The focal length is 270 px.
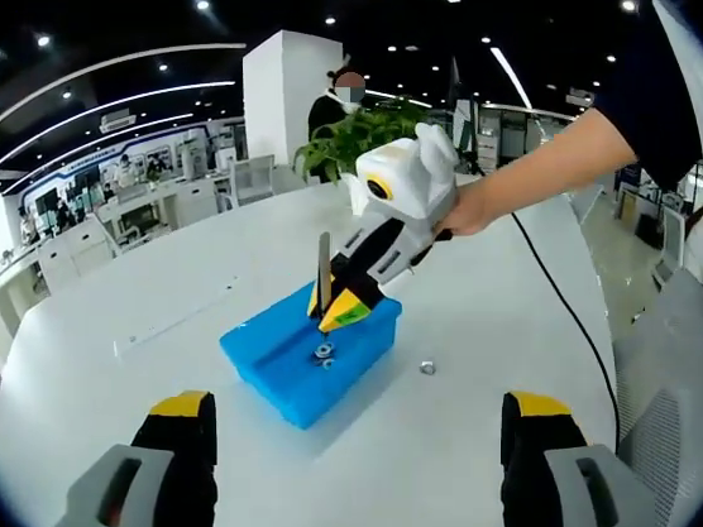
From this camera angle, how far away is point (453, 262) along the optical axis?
0.483 metres

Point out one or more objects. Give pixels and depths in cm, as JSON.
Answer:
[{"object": "potted plant", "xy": [353, 135], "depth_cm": 60.4}]

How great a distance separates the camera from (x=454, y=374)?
251 mm

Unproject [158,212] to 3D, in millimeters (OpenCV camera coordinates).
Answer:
(-2471, -681, 2740)

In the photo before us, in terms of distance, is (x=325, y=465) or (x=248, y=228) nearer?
(x=325, y=465)

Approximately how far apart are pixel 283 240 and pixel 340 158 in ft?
0.793

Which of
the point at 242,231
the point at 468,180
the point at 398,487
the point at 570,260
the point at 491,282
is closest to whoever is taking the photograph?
the point at 398,487

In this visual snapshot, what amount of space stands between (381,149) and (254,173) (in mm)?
2482

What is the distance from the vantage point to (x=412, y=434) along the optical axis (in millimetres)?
194

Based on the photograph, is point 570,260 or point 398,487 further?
point 570,260

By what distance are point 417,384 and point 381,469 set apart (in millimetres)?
99

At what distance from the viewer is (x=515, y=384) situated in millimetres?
223

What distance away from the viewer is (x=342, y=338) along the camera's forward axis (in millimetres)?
315

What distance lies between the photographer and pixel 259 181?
242.5 cm

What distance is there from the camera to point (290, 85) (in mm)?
2617

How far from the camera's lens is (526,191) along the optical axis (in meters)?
0.218

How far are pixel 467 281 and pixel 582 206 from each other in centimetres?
95.3

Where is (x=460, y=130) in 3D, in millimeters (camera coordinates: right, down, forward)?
(775, -964, 1640)
